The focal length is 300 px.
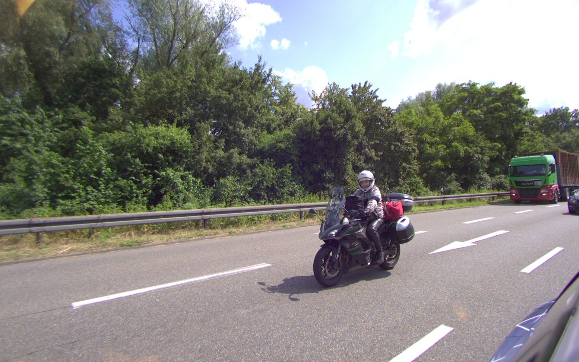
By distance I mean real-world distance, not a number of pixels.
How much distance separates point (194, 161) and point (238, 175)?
4.10m

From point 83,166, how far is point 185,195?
4.67 m

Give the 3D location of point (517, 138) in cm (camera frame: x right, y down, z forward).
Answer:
(2864, -470, 3695)

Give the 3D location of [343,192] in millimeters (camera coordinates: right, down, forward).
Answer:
(891, 220, 4596)

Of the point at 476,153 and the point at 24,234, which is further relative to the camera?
the point at 476,153

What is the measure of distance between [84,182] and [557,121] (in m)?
78.4

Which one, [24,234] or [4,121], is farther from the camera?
[4,121]

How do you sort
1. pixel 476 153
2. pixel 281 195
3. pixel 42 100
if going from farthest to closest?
pixel 476 153 > pixel 42 100 > pixel 281 195

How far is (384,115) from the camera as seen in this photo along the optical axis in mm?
21849

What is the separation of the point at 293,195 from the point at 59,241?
32.8 ft

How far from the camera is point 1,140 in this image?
1676 centimetres

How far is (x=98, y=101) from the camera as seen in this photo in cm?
1860

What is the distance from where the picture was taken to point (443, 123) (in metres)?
30.6

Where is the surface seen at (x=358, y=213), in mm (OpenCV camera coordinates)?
(1083, 515, 4450)

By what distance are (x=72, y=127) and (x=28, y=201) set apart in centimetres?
787

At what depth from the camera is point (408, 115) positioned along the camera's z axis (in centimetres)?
3051

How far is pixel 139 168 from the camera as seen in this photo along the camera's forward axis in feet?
38.8

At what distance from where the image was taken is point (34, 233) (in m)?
6.80

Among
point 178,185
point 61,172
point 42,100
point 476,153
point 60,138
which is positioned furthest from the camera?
point 476,153

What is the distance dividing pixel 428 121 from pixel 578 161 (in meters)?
12.2

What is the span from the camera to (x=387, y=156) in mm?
22623

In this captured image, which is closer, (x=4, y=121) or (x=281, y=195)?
(x=281, y=195)

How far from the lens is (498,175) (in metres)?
32.8
